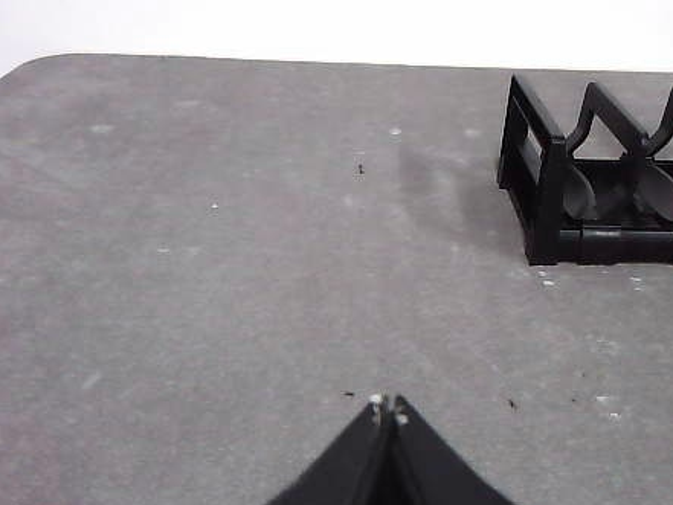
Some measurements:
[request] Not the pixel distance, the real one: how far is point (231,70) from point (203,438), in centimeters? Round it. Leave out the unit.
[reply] 49
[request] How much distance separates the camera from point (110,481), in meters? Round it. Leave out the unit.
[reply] 0.26
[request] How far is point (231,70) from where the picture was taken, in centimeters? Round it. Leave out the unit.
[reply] 69
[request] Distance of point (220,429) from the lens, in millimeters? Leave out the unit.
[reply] 284
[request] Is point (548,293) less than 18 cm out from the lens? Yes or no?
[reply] no
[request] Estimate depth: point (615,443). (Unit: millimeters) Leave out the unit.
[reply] 276
